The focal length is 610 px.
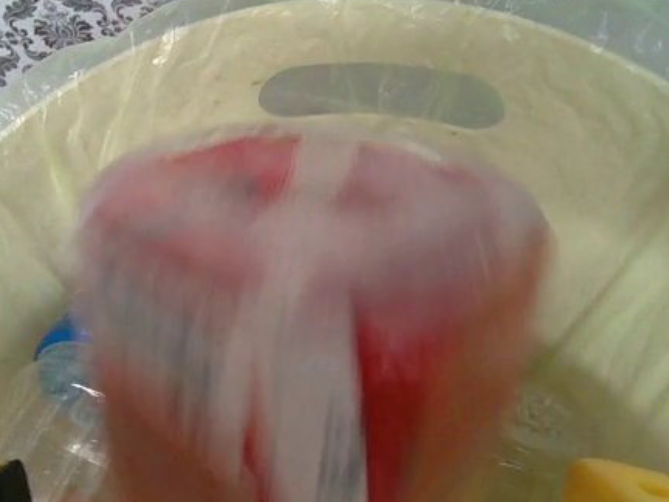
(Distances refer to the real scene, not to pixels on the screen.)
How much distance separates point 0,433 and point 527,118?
215 mm

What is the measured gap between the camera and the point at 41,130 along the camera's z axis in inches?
7.20

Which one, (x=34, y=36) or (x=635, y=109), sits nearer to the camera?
(x=635, y=109)

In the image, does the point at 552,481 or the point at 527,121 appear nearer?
the point at 527,121

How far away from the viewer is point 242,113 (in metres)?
0.23

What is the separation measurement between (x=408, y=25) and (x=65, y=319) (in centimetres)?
16.3

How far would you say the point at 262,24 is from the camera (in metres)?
0.20

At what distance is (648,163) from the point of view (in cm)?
19.5

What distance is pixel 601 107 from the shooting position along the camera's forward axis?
19.5 cm

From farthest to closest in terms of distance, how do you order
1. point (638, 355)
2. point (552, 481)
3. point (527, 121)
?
1. point (552, 481)
2. point (638, 355)
3. point (527, 121)

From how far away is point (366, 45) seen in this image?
0.21 metres

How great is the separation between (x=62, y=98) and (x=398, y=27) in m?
0.11

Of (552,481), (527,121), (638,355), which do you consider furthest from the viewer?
(552,481)

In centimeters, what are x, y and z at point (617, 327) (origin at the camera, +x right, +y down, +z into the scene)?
(11.2, 3.1, 25.0)

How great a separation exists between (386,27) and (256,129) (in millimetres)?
64

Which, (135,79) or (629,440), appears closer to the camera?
(135,79)

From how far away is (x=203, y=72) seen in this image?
0.669ft

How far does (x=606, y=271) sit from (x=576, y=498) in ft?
0.55

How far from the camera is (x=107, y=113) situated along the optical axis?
0.20 meters

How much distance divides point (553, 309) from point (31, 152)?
0.741 feet

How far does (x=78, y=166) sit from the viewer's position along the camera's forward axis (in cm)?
19.8

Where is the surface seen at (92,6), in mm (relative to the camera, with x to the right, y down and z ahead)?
(-126, -127, 310)

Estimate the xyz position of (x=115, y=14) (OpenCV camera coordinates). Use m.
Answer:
(-0.116, -0.125, 0.316)
